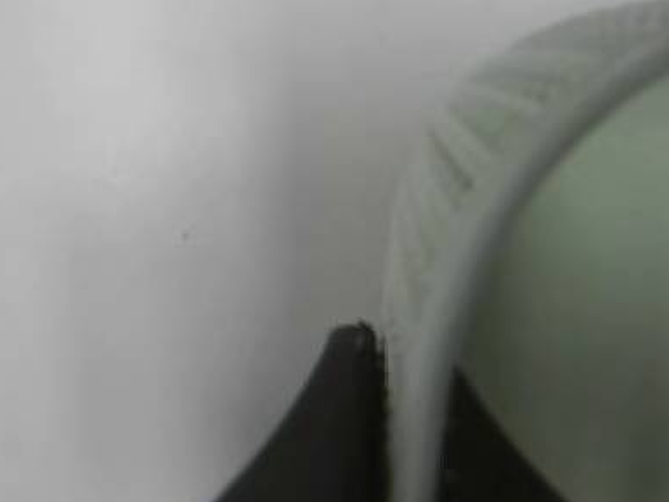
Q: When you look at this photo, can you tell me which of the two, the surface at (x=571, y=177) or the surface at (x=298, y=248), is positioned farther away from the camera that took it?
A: surface at (x=298, y=248)
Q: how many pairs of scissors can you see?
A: There are zero pairs of scissors in view.
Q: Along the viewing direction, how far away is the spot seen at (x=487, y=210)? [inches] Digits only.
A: 7.3
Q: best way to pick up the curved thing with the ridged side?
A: Grip the rim gently, don't squeeze.
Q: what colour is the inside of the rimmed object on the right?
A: It's a pale greyish green.
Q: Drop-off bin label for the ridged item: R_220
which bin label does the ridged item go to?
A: It goes to the bin labelled R_220.
